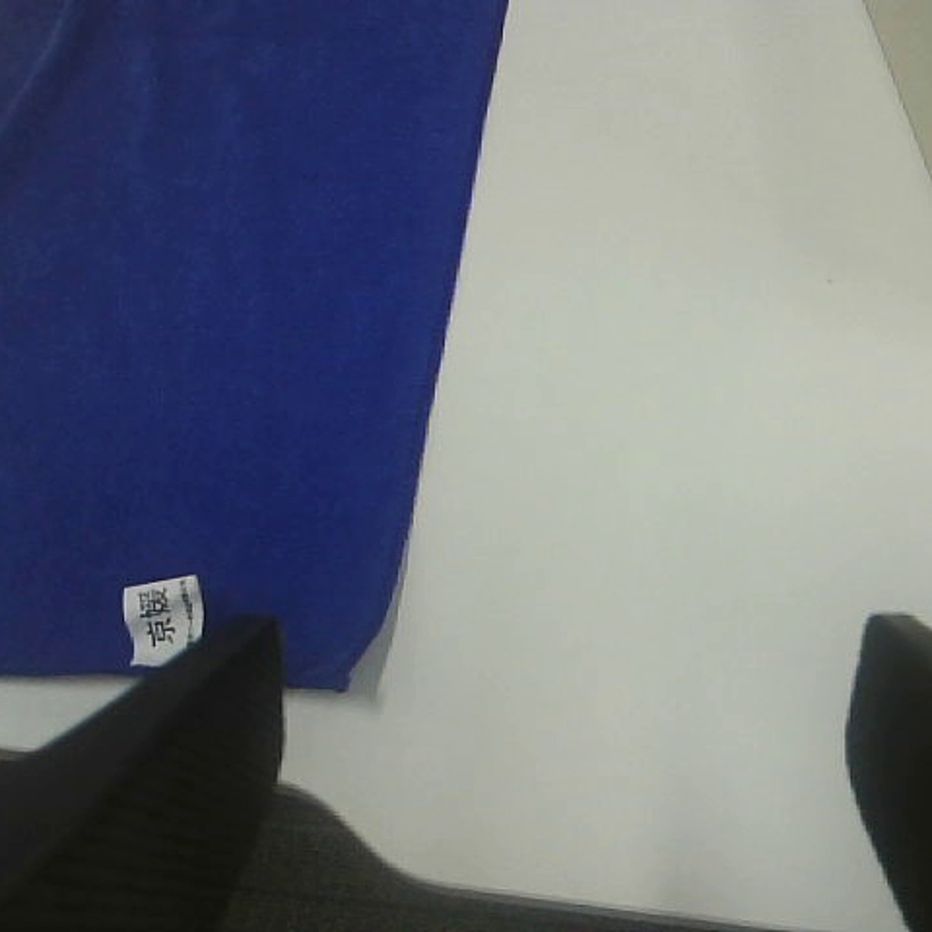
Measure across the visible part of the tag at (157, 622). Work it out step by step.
Actual span ≈ 2.7 cm
Edges: (126, 628), (205, 615)
Span in the image = √((205 − 126)² + (628 − 615)²) = 80 px
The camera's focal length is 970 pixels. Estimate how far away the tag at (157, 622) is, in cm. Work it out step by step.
Distance from the camera = focal length × actual span ÷ span in the image = 970 × 2.7 ÷ 80 = 32.7 cm
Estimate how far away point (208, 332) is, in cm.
42.4
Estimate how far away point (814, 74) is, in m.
0.53
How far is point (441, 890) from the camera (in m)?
0.30
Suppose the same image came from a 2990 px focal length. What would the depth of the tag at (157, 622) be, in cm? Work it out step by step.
Distance from the camera = focal length × actual span ÷ span in the image = 2990 × 2.7 ÷ 80 = 100.9 cm
